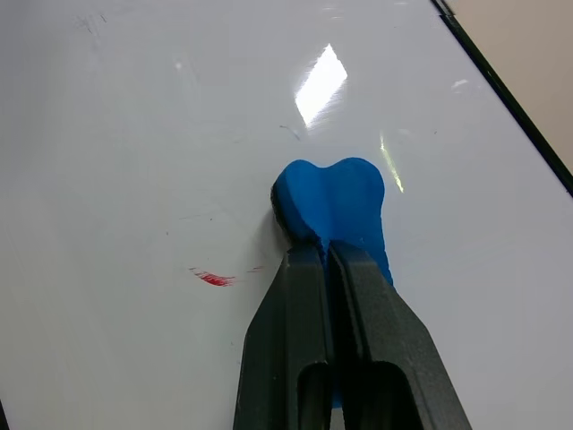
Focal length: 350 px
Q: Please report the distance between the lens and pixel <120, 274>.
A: 4.6 in.
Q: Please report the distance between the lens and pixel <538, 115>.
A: 5.4 in.
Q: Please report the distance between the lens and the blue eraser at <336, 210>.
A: 4.2 in.
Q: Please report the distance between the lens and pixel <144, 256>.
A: 4.6 in.
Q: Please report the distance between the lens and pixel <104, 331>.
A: 4.3 in.
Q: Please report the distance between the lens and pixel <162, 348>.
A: 4.3 in.
